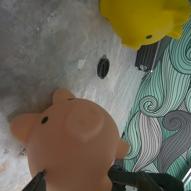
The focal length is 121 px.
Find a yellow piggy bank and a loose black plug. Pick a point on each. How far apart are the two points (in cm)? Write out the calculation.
Yellow piggy bank: pixel (145, 18), depth ~ 14.3 cm
Loose black plug: pixel (103, 69), depth ~ 24.1 cm
Offset in the image plane ~ 4.9 cm
Depth offset = 24.1 - 14.3 = 9.8 cm
Distance = sqrt(offset in the image plane**2 + depth offset**2) = sqrt(4.9**2 + 9.8**2) = 11.0 cm
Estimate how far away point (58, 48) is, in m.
0.143
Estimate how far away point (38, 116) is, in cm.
13.0
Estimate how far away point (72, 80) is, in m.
0.184
